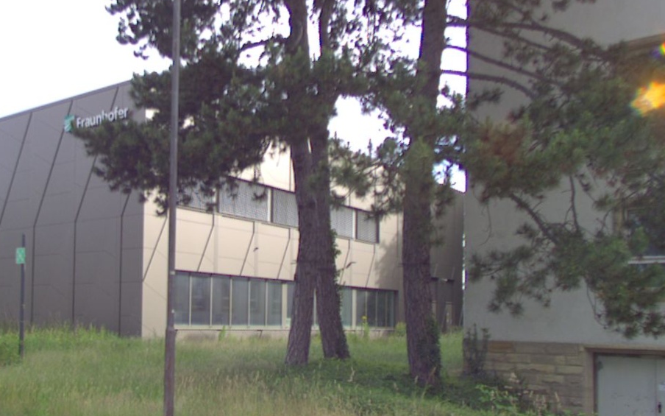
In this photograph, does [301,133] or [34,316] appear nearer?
[301,133]

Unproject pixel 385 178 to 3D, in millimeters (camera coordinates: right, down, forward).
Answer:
(647, -357, 9972)

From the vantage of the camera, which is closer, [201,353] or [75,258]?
[201,353]

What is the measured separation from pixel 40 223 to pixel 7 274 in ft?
9.91

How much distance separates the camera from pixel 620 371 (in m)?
17.9

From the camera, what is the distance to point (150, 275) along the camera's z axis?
85.3 ft

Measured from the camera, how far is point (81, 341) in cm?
2269

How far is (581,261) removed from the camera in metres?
10.8

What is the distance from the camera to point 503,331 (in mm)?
18946

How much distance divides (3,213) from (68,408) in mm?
24620

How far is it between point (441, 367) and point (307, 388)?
514cm

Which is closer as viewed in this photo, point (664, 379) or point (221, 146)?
point (221, 146)

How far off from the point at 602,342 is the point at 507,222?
3.46m

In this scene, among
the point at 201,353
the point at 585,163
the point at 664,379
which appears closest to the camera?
the point at 585,163

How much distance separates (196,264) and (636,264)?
1980cm

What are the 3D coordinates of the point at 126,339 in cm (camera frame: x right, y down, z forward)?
(-698, 429, 2406)

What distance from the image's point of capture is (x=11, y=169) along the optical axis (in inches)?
1207

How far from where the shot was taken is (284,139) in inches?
435

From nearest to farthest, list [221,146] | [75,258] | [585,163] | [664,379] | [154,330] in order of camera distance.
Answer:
[585,163] → [221,146] → [664,379] → [154,330] → [75,258]

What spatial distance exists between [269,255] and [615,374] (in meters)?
17.4

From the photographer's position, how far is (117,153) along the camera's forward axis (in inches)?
508

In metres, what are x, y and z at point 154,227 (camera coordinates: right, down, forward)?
(-6.53, 0.66, 26.45)

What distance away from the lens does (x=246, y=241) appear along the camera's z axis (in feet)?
102
